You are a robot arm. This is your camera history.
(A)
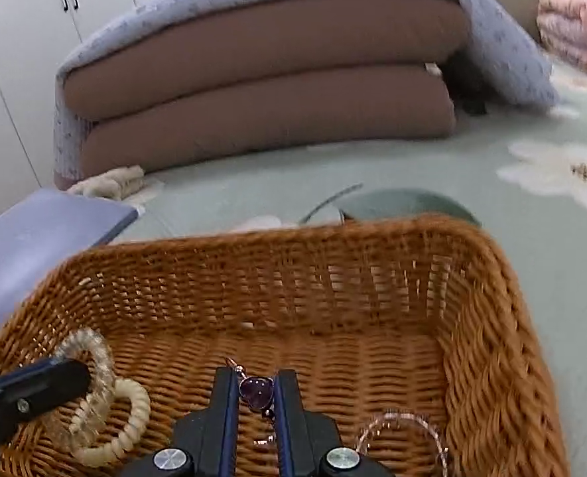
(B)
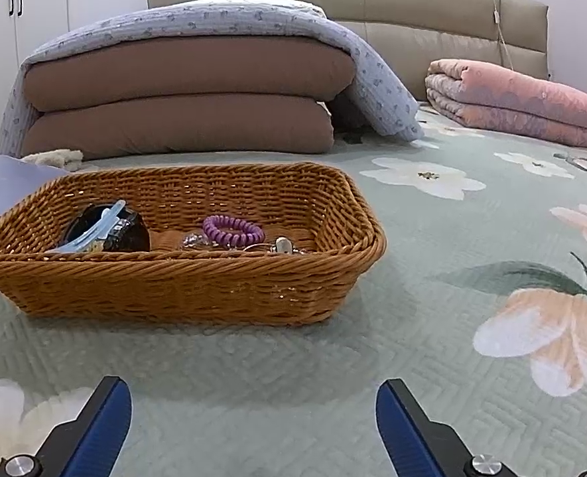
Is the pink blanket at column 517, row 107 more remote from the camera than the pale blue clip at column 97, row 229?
yes
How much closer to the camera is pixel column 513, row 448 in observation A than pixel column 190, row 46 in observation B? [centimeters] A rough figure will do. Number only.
55
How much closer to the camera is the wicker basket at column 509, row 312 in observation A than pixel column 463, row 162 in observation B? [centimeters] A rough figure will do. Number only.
56
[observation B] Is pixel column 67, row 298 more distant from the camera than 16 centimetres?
yes
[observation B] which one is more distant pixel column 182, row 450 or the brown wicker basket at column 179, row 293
brown wicker basket at column 179, row 293
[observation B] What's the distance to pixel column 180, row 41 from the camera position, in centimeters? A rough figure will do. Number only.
65
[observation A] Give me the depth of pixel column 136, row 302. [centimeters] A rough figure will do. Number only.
26
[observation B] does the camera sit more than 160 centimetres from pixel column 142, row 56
no
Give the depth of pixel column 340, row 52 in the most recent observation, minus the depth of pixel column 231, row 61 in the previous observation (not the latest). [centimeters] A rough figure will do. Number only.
16
